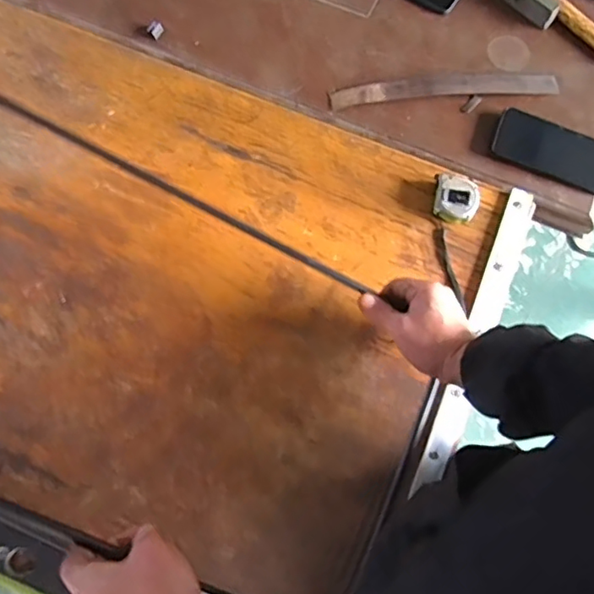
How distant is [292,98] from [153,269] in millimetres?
304

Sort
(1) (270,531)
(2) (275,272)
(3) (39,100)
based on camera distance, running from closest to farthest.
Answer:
(1) (270,531)
(2) (275,272)
(3) (39,100)

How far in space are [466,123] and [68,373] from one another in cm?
61.0

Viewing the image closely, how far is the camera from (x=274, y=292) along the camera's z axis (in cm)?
73.4

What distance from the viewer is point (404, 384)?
69.9 cm

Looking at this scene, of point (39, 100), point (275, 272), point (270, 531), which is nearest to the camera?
point (270, 531)

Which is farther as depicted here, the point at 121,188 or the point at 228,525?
the point at 121,188

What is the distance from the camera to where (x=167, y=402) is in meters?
0.71

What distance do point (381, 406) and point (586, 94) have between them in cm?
54.2

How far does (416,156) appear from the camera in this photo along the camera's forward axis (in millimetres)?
770

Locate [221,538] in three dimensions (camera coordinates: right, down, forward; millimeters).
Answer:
(-79, 258, 666)

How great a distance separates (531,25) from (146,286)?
2.232 ft

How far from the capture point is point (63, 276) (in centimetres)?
74.5

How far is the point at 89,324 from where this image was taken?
0.73 metres

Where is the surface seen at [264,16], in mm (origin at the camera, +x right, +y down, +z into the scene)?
(-47, -414, 822)

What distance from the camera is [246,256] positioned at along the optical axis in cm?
75.1

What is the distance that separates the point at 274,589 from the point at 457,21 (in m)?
0.80

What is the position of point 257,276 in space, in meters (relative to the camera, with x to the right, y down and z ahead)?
(-0.049, -0.028, 0.741)

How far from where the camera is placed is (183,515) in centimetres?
67.3

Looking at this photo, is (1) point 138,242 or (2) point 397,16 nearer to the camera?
(1) point 138,242

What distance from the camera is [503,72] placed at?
804 millimetres

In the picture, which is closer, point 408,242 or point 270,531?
point 270,531

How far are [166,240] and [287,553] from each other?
0.39 meters
